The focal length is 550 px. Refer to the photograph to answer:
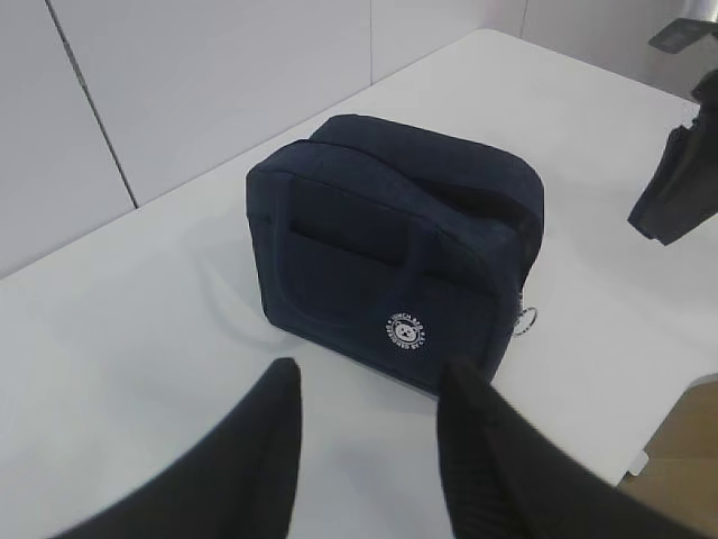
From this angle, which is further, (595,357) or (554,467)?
(595,357)

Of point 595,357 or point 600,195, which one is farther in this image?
point 600,195

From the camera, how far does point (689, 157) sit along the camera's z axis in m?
0.353

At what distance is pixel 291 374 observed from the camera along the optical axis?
10.9 cm

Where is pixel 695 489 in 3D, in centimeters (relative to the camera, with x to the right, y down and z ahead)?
(65.3, 46.2, 108.0)

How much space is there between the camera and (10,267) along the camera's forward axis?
59.5 cm

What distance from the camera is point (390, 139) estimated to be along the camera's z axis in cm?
41.7

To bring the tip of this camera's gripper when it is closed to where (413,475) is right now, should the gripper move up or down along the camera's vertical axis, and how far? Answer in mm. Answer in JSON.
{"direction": "down", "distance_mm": 146}

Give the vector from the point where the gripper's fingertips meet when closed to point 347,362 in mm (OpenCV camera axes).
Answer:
(-13, 71, 391)

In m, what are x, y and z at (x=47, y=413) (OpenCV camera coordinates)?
(-0.270, 0.141, 0.483)

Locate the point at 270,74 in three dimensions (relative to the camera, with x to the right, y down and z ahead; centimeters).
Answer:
(-11.1, -22.2, 69.7)

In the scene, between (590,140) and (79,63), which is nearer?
(79,63)

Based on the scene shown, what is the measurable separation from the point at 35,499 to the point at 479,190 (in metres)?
0.412

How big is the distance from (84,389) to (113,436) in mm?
60

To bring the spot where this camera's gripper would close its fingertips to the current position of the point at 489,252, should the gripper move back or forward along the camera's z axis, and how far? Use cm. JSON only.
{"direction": "forward", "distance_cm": 23.5}

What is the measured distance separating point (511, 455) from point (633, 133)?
77.8cm

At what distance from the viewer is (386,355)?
465mm

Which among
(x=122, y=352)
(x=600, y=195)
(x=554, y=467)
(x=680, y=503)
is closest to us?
(x=554, y=467)

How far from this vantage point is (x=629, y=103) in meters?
0.800

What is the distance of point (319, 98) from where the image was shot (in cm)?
78.2

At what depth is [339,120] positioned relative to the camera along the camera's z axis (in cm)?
43.5

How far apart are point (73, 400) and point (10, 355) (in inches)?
3.53

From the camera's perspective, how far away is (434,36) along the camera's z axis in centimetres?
89.3

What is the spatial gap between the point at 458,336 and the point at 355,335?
0.099 metres

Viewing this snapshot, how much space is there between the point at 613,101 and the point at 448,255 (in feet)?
1.918

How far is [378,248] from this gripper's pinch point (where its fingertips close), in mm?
266

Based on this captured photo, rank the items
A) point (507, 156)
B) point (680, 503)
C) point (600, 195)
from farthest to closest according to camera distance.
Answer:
point (680, 503) > point (600, 195) > point (507, 156)
